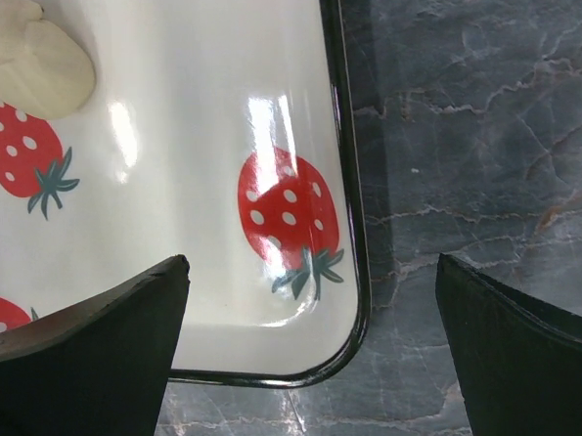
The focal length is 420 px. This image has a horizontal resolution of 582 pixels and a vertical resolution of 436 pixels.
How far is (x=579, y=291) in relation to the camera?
149mm

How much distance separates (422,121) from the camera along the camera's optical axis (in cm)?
14.9

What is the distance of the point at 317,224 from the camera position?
6.53 inches

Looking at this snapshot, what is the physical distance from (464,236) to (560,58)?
0.221ft

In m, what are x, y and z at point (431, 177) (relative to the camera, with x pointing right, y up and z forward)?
(0.052, 0.015, 0.153)

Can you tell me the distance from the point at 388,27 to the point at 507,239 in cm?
8.7

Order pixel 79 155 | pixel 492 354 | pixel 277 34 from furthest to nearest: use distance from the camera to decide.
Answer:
1. pixel 79 155
2. pixel 277 34
3. pixel 492 354

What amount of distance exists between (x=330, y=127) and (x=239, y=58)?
0.141 feet

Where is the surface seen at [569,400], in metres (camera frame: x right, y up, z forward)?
(0.047, -0.031, 0.069)

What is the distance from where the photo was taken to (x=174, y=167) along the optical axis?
0.180m

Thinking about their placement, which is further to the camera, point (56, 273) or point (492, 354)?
point (56, 273)

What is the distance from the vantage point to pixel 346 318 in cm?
16.4

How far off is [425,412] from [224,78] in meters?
0.164

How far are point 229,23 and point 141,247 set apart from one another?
0.105m

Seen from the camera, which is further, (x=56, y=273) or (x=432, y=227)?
(x=56, y=273)

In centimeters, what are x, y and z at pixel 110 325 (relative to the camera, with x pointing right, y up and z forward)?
(-4.0, -2.4, 9.5)

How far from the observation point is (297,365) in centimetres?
17.9

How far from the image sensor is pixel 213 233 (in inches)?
7.23

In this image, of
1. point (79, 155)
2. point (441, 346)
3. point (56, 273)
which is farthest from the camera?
point (56, 273)

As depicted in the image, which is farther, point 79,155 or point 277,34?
point 79,155

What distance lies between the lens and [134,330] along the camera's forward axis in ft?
0.353

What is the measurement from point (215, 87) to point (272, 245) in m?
0.067

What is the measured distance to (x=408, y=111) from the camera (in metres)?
0.149
